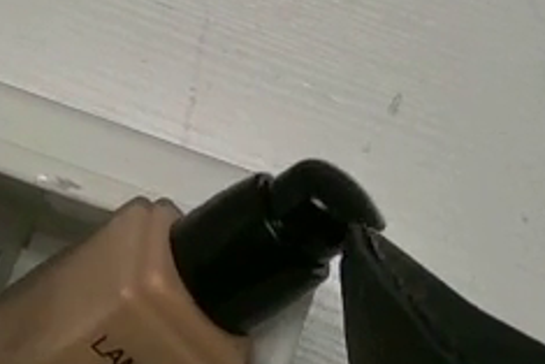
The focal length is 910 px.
Q: Give me the width of the black cap, please.
A: Around 2.2 centimetres across.
Q: how long the black cap is?
A: 3.5 centimetres, roughly.
Q: How distant is the square tan bottle near [114, 353] from the black cap near [258, 244]?
A: Just about 3.2 centimetres.
